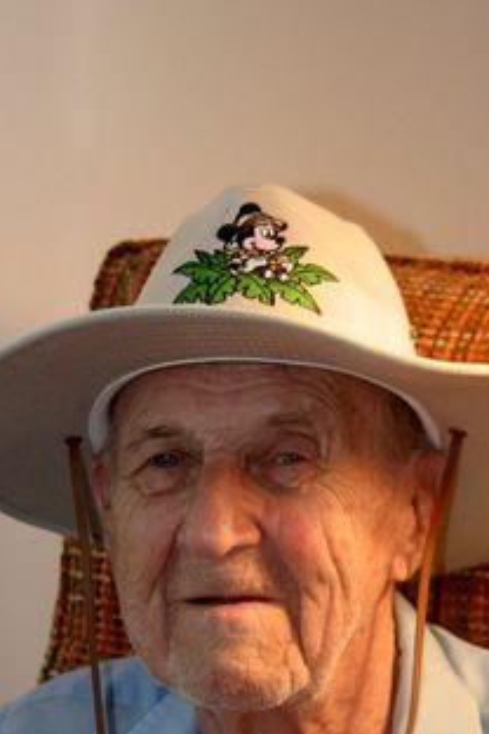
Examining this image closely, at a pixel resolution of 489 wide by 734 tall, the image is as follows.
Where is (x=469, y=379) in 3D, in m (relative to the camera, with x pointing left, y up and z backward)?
(-0.15, -0.01, -1.25)

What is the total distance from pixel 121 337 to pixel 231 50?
971 millimetres

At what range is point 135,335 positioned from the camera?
1287 mm

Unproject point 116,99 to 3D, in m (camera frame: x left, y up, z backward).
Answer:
(0.14, 0.30, -2.08)

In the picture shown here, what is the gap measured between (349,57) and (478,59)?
197 mm

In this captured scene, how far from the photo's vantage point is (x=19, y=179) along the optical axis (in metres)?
2.01

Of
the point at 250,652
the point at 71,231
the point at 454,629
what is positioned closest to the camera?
the point at 250,652

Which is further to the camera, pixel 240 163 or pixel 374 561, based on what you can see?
pixel 240 163

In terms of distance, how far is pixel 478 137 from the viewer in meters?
2.43

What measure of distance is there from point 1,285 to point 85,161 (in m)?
0.18

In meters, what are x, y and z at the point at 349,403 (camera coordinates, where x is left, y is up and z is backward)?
(-0.07, -0.03, -1.29)

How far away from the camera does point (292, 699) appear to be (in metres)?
1.23

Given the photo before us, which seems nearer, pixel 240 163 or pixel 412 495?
pixel 412 495

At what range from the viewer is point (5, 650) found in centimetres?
205

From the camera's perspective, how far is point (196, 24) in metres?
2.15

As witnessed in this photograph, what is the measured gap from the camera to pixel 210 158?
220cm

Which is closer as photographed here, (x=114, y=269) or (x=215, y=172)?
(x=114, y=269)

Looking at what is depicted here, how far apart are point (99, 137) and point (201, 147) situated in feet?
0.51

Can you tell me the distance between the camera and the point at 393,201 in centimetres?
240

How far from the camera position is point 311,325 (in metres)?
1.19

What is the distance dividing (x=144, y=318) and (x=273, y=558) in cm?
19

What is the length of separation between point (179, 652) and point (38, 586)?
880 mm

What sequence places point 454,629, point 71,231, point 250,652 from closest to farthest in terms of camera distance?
point 250,652 → point 454,629 → point 71,231
